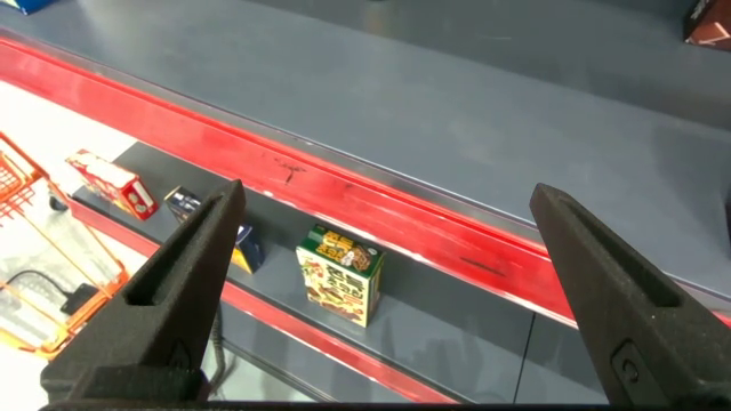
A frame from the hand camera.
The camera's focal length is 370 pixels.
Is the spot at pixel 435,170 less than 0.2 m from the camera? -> No.
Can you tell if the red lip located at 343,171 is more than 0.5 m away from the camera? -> No.
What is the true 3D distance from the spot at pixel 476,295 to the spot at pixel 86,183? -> The spot at pixel 476,295 and the spot at pixel 86,183 are 0.752 m apart.
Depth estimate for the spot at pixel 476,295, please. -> The spot at pixel 476,295 lies at roughly 0.633 m from the camera.
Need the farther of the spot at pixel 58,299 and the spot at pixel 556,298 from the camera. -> Given the spot at pixel 58,299 and the spot at pixel 556,298, the farther one from the lens is the spot at pixel 58,299.
